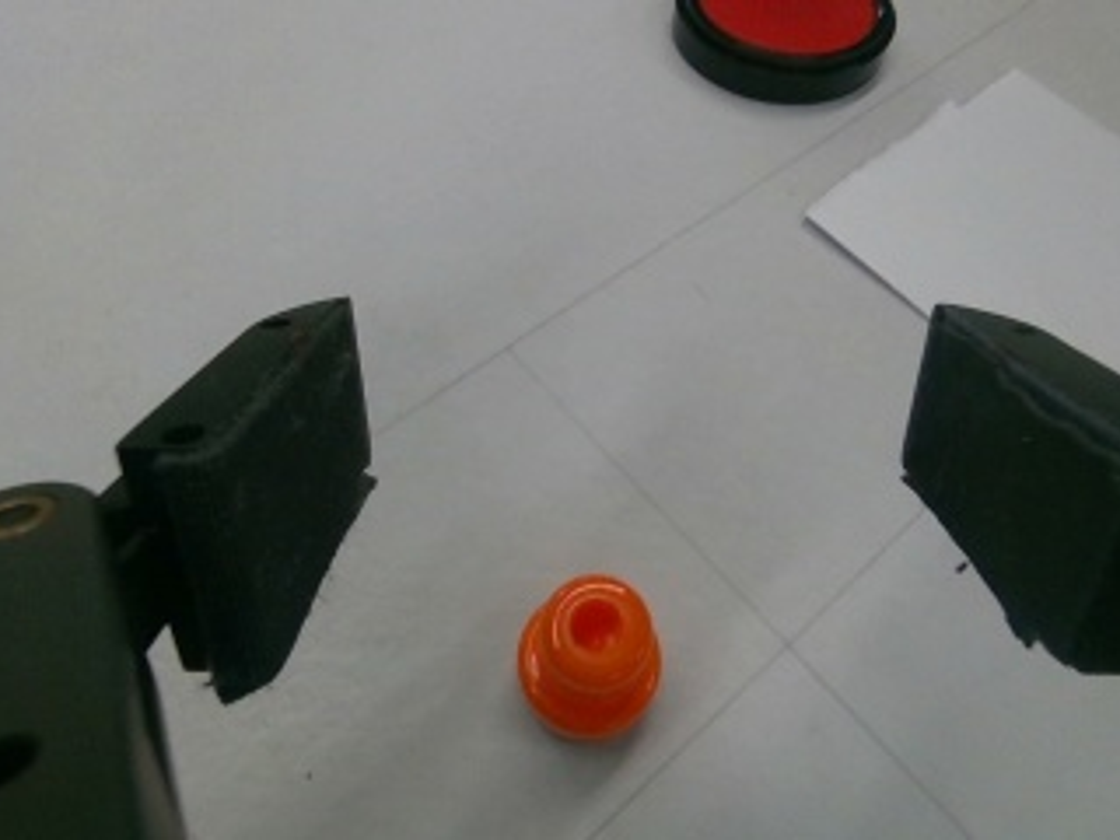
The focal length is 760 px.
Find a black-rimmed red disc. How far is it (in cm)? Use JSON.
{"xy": [785, 50], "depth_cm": 22.3}
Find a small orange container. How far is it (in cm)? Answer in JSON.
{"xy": [589, 645], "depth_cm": 12.0}
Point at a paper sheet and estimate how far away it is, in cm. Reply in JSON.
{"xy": [1013, 215], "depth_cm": 21.0}
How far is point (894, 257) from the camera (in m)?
0.200
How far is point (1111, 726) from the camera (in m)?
0.146
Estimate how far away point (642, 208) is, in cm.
20.5
